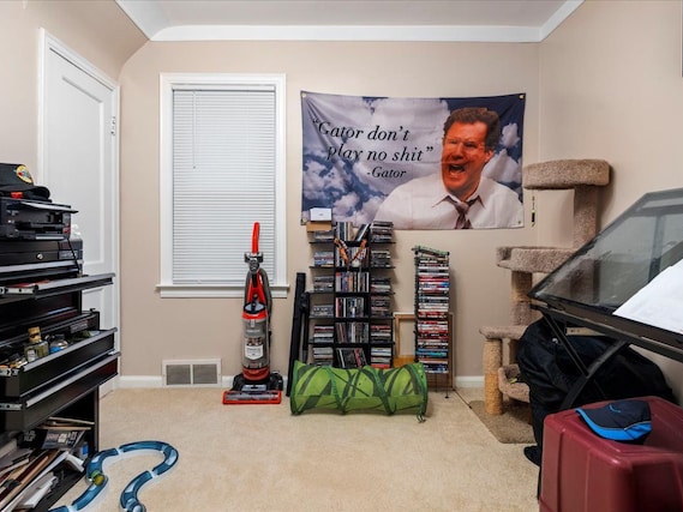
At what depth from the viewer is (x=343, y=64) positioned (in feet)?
10.4

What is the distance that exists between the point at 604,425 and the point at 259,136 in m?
2.75

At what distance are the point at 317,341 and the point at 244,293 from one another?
2.19ft

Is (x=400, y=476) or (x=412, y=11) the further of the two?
(x=412, y=11)

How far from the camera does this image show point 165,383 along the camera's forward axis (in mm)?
3156

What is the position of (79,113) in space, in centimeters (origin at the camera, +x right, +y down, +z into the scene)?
(-169, -92, 269)

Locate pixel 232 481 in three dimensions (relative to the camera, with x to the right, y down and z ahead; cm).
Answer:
(-51, 105, 195)

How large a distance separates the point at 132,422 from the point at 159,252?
1.22 metres

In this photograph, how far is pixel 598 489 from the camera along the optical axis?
46.9 inches

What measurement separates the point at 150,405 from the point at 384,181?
229cm

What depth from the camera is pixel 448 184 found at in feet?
10.5

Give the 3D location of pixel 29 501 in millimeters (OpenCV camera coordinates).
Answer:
(-1196, 943, 1597)

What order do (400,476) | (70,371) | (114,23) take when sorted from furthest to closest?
(114,23) > (400,476) > (70,371)

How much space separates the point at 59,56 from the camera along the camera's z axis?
8.02ft

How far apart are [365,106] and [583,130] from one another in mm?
1473

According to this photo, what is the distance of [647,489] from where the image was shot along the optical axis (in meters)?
1.14

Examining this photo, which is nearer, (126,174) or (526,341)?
(526,341)

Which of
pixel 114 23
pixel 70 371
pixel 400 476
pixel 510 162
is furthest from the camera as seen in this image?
pixel 510 162

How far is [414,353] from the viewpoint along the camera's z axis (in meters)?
3.16

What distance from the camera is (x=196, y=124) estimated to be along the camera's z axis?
3152 millimetres

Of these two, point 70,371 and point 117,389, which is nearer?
point 70,371

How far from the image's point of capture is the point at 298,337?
3.02m

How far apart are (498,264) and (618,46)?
53.4 inches
